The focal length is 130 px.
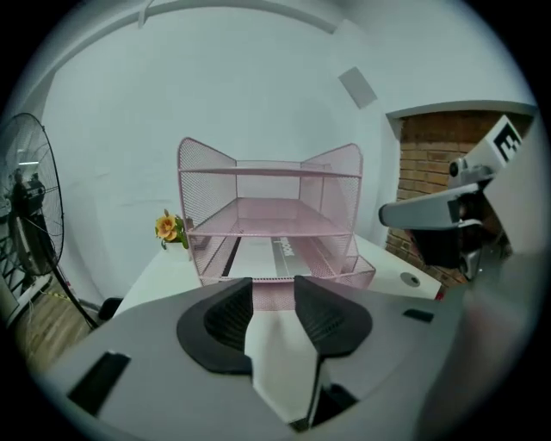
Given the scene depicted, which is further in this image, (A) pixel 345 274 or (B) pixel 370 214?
(B) pixel 370 214

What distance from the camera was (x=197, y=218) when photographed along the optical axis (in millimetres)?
178

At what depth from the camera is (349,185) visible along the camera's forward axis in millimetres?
164

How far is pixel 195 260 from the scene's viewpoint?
6.53 inches

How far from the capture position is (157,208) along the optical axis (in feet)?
1.446

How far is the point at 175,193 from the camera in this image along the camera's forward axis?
1.475 feet

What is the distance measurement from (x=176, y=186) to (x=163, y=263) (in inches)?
12.08

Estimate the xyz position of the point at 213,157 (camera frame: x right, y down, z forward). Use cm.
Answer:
(-12.0, -12.0, 22.8)

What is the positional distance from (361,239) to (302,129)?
55.1 cm

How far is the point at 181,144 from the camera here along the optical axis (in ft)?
0.403

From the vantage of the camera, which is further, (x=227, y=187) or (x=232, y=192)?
(x=232, y=192)

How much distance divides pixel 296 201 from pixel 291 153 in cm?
26.7

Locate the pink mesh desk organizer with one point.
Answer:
(271, 219)

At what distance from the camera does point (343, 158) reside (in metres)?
0.171

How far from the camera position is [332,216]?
0.217 meters

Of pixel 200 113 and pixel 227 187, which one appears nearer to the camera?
pixel 227 187

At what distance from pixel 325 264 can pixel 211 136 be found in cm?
56.8

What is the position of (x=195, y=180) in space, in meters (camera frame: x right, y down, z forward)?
(-0.113, -0.053, 0.164)
